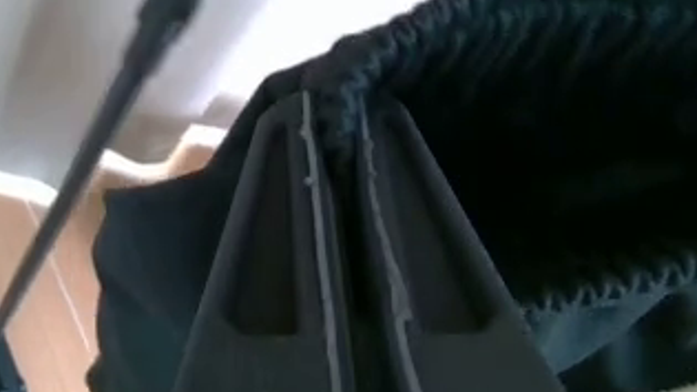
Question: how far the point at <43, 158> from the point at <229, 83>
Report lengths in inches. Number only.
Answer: 12.4

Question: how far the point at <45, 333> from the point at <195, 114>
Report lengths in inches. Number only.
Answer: 16.5

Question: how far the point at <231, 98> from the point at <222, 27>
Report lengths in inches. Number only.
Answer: 9.1

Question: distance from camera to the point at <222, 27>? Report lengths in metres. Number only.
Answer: 0.974

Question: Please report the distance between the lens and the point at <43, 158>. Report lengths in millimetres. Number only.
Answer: 1086

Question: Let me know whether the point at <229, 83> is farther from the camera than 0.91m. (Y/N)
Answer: Y

